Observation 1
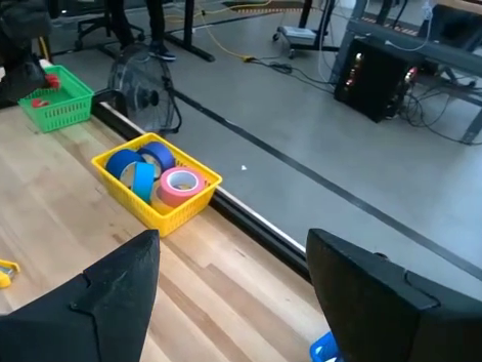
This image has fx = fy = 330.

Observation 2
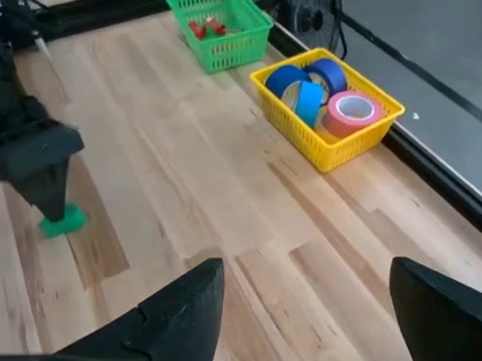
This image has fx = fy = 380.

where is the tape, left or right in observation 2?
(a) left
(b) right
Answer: b
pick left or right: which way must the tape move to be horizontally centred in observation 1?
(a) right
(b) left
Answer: a
